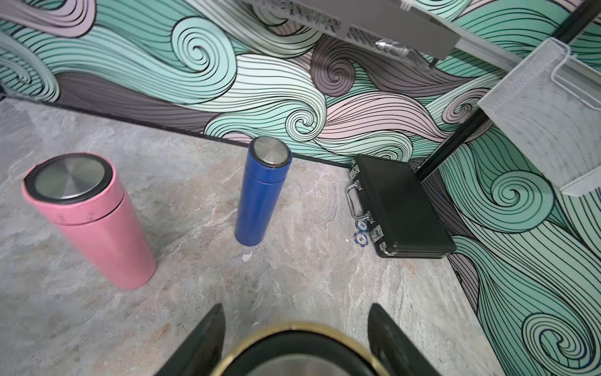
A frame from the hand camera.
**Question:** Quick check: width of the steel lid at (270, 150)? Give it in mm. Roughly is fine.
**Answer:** 57

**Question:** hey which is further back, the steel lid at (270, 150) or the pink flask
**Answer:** steel lid

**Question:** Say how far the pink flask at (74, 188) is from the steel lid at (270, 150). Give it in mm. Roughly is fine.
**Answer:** 202

